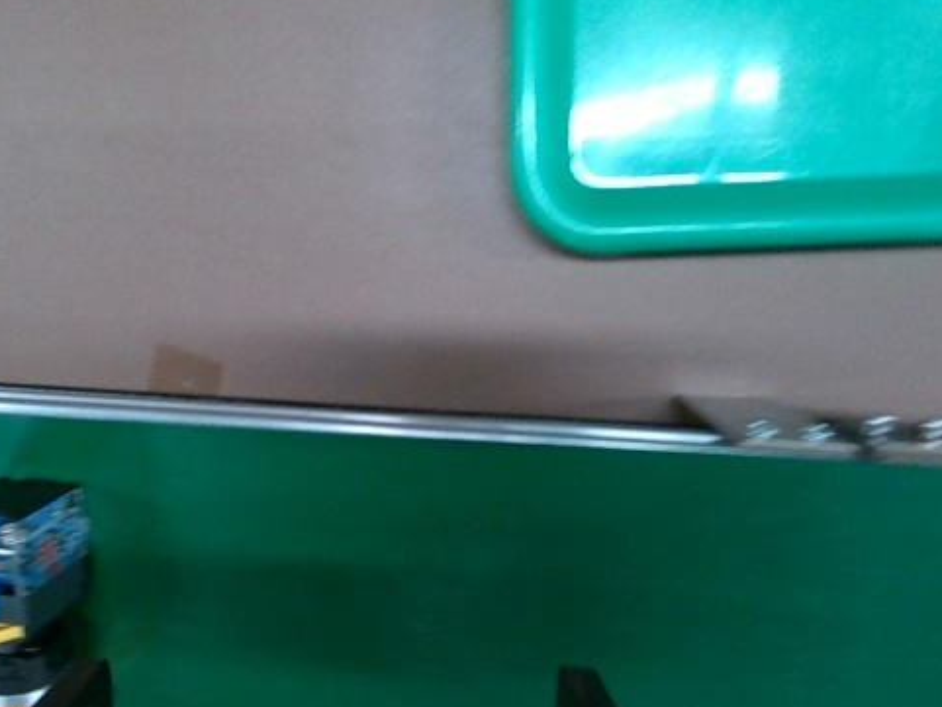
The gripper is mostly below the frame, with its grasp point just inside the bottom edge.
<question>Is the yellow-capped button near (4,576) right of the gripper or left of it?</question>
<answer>left</answer>
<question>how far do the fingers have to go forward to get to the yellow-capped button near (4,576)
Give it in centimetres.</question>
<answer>5.0</answer>
